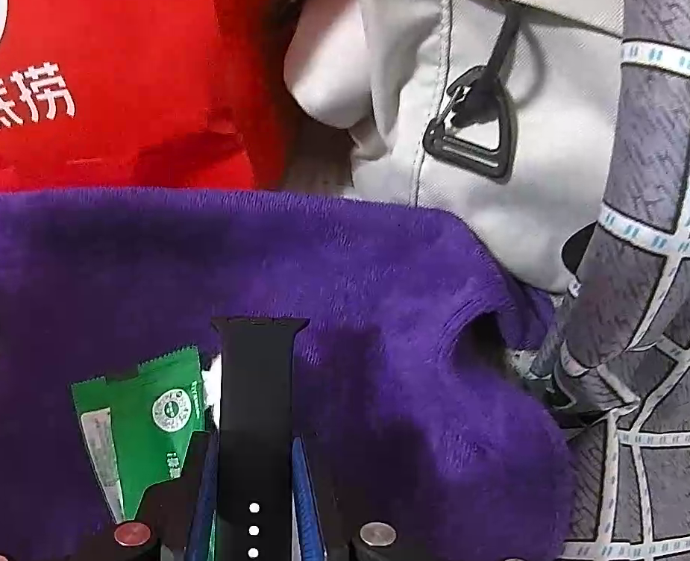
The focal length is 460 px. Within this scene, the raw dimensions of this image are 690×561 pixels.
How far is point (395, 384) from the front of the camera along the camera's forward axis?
155mm

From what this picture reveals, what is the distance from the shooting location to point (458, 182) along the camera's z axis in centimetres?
16.6

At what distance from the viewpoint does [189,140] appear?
0.172 m

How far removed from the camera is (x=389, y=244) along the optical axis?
0.571 feet

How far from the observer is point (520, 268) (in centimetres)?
17.7

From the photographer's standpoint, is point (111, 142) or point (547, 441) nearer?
point (547, 441)

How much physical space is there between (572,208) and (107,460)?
0.635ft

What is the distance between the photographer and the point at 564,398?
0.428ft

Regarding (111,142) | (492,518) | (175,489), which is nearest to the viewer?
(175,489)

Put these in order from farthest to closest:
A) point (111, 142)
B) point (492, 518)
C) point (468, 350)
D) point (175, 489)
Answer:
1. point (111, 142)
2. point (468, 350)
3. point (492, 518)
4. point (175, 489)

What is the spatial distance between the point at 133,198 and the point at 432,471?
0.161 m

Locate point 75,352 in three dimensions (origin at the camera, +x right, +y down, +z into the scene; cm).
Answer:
(-11.4, 2.9, 17.0)

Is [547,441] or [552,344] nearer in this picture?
[547,441]

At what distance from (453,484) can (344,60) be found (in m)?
0.153

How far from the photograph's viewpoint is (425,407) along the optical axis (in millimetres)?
139

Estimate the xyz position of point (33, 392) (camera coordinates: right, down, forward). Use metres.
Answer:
(-0.132, 0.046, 0.160)

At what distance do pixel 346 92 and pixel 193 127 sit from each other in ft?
0.202

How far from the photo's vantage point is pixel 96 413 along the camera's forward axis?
5.98 inches

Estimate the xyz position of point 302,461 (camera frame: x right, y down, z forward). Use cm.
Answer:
(-0.9, 4.1, 9.9)

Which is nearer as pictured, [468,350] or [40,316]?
[468,350]

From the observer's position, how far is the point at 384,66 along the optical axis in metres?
0.160

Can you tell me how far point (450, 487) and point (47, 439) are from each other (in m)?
0.152

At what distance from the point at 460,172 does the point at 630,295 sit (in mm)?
79
